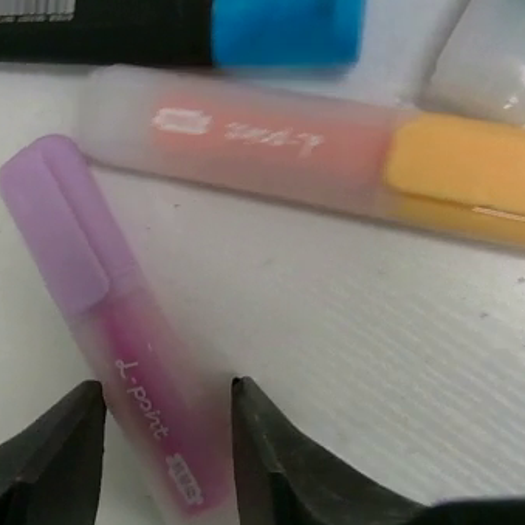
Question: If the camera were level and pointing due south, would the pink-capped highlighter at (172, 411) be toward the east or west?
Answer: East

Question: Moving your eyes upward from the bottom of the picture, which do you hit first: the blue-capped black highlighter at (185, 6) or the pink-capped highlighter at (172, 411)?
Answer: The pink-capped highlighter

